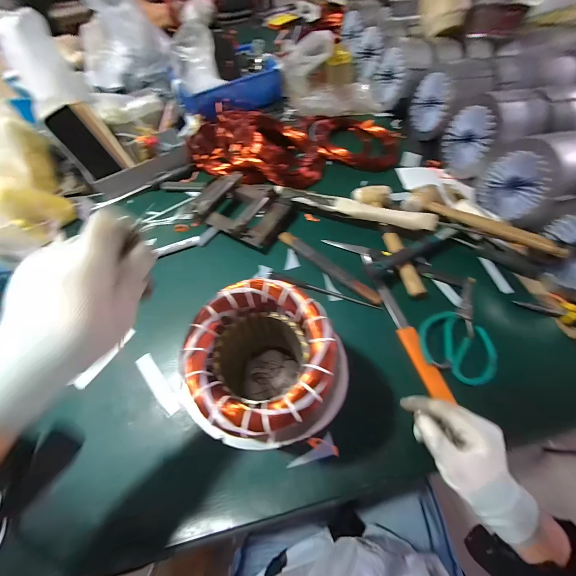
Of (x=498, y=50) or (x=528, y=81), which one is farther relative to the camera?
(x=498, y=50)

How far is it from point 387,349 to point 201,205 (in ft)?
1.461

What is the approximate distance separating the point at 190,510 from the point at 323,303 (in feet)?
1.183

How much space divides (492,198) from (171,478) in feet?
2.516

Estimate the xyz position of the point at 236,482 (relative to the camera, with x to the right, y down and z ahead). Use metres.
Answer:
(-0.068, 0.259, 0.334)

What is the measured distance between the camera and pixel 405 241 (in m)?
0.477

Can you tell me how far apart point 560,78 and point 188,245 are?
932 mm

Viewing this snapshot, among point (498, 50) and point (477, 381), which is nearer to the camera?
point (477, 381)

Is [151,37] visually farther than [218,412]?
Yes

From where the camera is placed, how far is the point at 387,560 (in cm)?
29.9

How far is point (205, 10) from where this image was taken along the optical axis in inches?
40.41

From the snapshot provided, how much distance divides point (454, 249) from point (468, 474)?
402mm

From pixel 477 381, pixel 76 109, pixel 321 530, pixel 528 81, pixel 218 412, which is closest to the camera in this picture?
pixel 218 412

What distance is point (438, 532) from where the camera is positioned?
1.434ft

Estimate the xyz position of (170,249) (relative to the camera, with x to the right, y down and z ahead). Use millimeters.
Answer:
(-237, -79, 506)

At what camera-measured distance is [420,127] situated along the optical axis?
0.686 m

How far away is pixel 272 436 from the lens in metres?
0.203

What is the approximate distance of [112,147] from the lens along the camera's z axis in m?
0.554

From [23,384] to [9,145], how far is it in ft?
1.947

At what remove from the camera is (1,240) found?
387 mm

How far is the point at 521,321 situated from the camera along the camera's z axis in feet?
1.532

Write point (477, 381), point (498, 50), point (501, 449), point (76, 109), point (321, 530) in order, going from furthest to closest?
point (498, 50)
point (76, 109)
point (321, 530)
point (477, 381)
point (501, 449)

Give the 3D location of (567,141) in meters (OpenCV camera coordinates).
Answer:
(0.508, -0.266, 0.455)
